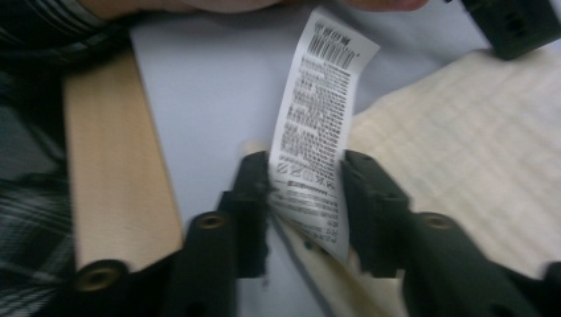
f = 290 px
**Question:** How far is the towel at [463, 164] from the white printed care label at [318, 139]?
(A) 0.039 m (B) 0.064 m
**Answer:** (B)

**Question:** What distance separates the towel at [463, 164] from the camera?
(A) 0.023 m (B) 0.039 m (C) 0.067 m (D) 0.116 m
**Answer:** (D)

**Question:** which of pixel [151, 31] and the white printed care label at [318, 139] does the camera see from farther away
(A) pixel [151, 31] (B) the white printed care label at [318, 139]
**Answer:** (A)

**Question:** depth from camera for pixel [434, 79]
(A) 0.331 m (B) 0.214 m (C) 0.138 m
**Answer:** (C)

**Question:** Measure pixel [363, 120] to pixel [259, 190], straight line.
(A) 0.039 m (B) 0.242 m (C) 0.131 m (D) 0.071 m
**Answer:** (D)

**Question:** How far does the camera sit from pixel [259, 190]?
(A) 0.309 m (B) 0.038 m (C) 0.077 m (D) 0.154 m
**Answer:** (C)

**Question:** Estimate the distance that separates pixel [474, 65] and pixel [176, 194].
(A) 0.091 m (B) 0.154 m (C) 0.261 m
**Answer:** (B)

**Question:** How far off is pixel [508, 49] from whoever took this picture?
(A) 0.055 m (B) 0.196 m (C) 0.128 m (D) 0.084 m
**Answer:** (C)

